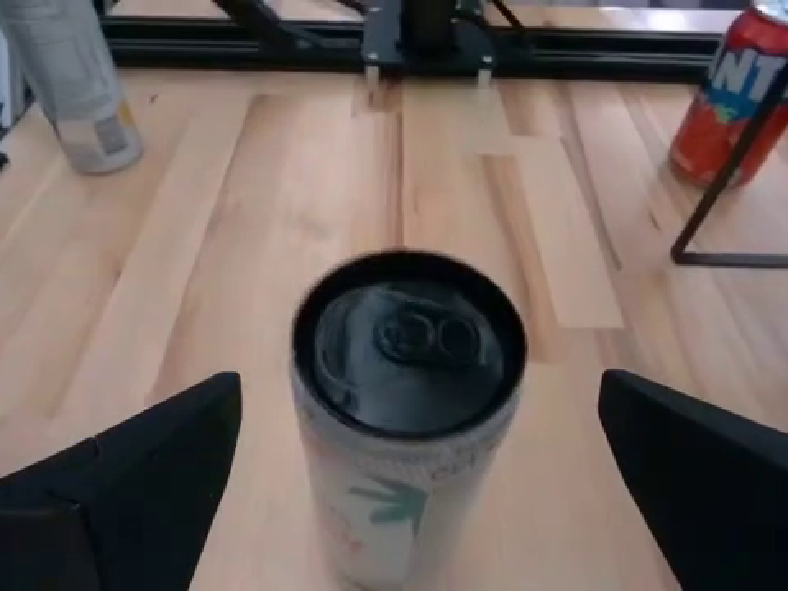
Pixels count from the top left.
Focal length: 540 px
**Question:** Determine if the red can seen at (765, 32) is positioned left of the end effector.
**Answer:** No

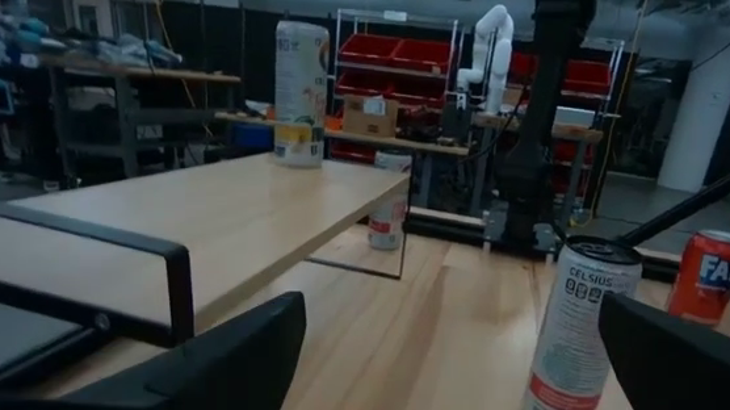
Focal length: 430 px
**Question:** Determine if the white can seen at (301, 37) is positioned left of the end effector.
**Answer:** Yes

